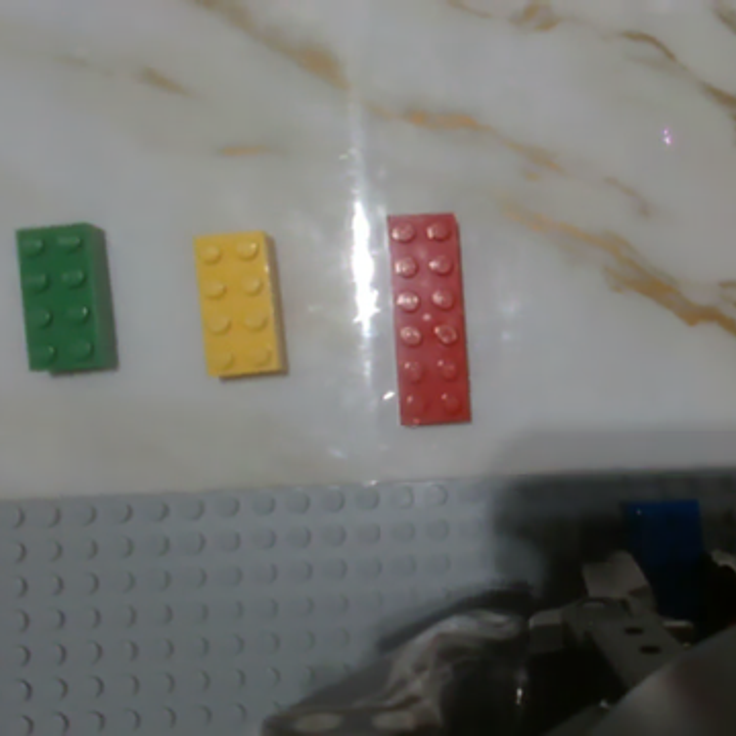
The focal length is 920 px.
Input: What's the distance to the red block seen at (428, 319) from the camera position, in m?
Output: 0.215 metres
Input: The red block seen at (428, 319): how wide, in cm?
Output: 1.6 centimetres
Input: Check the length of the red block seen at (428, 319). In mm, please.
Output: 48 millimetres
